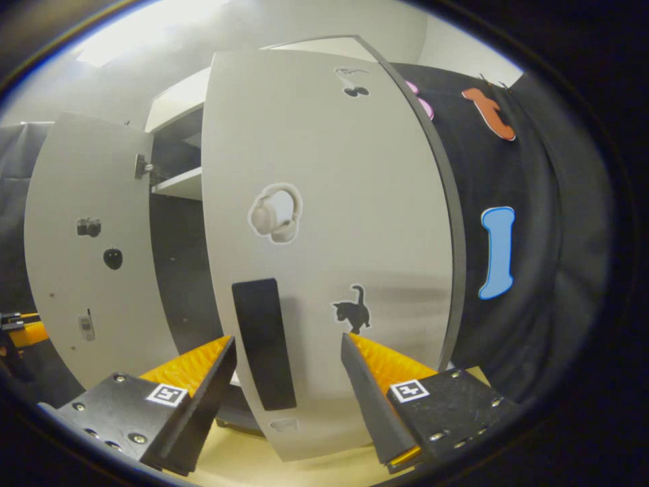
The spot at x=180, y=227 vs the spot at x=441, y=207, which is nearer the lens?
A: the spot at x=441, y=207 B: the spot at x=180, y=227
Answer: A
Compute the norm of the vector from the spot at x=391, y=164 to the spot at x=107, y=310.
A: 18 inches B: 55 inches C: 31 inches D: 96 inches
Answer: A
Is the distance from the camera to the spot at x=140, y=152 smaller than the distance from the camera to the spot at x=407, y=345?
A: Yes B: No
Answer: B
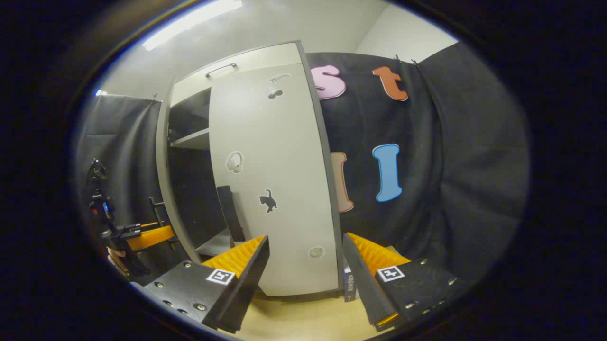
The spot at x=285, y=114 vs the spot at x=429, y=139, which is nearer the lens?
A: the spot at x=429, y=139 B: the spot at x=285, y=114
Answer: B
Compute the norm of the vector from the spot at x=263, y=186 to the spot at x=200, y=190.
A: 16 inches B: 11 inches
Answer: A
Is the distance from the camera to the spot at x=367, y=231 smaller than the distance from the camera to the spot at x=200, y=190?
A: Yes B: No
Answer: B
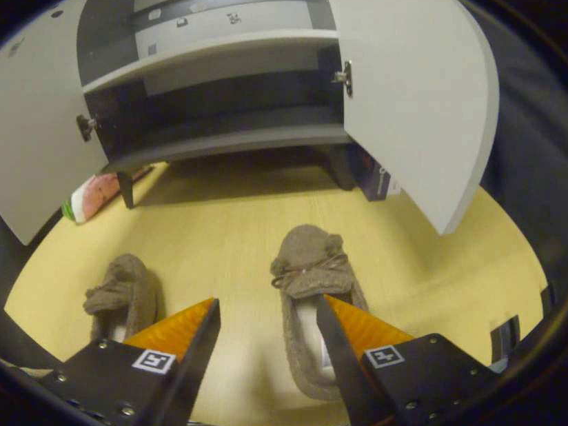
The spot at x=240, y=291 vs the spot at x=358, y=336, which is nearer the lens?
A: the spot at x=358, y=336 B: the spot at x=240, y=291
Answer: A
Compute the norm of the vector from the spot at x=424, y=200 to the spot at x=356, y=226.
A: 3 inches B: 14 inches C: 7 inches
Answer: C
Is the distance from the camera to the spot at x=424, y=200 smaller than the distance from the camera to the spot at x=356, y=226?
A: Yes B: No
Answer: A
